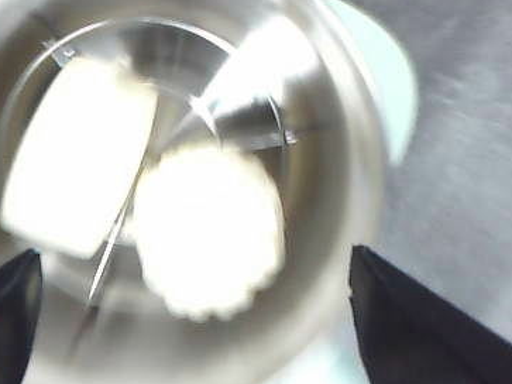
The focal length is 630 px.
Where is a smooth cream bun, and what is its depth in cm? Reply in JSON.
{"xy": [79, 153], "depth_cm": 19.8}
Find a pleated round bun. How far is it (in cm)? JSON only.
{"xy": [210, 229], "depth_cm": 20.4}
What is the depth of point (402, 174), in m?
0.316
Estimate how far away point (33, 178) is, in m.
0.199
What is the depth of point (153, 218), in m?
0.209
